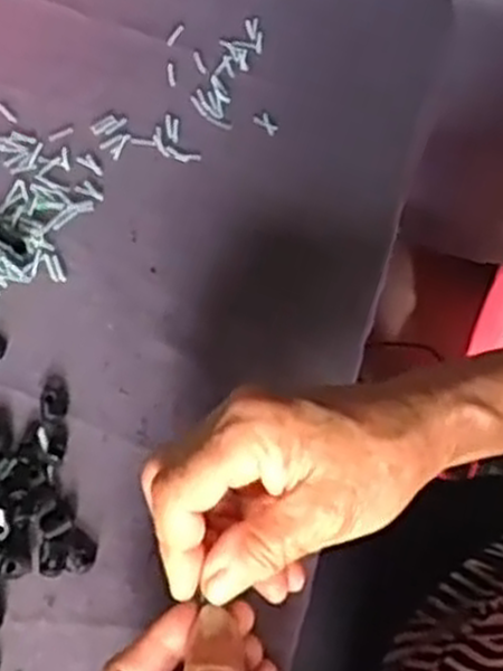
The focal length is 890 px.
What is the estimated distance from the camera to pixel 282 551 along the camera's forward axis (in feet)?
1.120

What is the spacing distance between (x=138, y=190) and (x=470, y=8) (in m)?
0.287

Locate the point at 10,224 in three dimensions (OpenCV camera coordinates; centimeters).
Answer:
(-13.7, -6.3, 49.1)

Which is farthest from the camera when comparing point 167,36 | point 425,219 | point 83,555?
point 425,219

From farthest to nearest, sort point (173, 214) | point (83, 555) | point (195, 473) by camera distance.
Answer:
point (173, 214) > point (83, 555) > point (195, 473)

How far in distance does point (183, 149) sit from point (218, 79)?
0.203 feet

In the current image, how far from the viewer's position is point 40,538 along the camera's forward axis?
408mm

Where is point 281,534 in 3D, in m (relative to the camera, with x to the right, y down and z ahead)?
(0.010, 0.072, 0.341)

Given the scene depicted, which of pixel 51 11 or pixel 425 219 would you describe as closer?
pixel 51 11

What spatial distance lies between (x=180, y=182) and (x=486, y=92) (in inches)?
11.29

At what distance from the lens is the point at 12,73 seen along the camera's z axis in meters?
0.550

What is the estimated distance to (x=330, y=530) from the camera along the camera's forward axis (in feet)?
1.119

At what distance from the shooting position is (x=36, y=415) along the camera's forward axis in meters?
0.442

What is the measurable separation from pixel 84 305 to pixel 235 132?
0.489 ft

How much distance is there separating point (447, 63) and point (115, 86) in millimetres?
256

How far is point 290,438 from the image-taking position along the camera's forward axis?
1.099ft

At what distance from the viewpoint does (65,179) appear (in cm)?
51.1

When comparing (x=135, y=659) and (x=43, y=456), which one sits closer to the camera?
(x=135, y=659)

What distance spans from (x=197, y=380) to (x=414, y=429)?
144mm

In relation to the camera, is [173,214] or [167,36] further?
[167,36]

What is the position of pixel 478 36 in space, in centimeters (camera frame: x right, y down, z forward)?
(16.2, -21.5, 63.7)

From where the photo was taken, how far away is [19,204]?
1.629 ft

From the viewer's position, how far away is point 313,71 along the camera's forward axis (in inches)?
22.73
